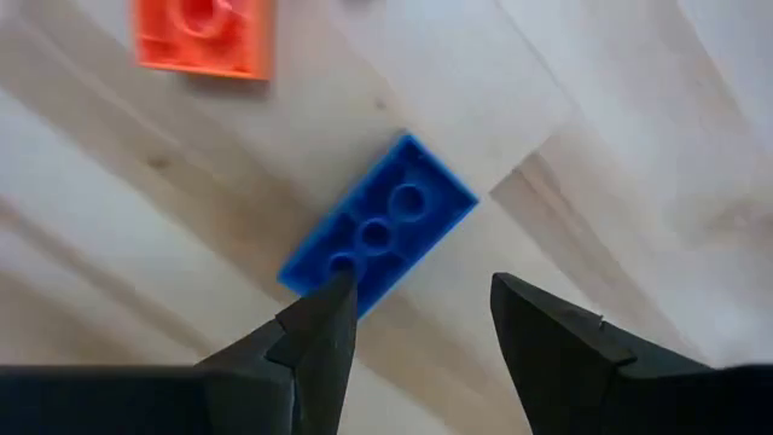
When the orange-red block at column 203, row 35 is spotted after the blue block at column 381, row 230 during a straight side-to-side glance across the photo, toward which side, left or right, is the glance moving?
left

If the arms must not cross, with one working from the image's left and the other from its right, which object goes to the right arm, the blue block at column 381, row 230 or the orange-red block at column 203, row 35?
the blue block

